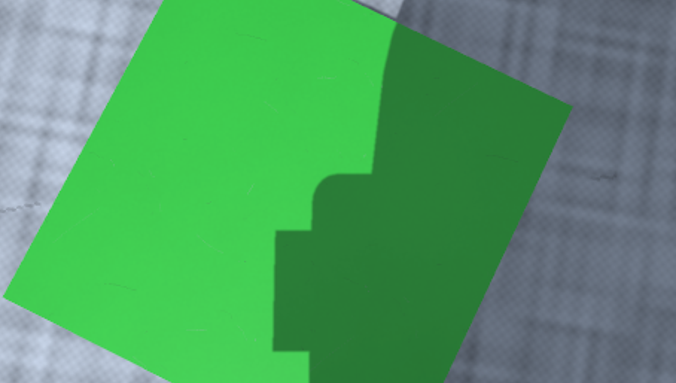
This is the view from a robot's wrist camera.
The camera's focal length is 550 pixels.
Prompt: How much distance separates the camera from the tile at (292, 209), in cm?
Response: 10.5

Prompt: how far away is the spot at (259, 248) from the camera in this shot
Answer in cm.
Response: 10.4

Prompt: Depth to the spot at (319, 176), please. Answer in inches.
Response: 4.2

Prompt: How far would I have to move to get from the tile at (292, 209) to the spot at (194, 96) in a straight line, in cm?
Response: 2.9

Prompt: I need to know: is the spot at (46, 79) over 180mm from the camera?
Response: Nope

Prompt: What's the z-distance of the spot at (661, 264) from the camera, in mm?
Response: 106

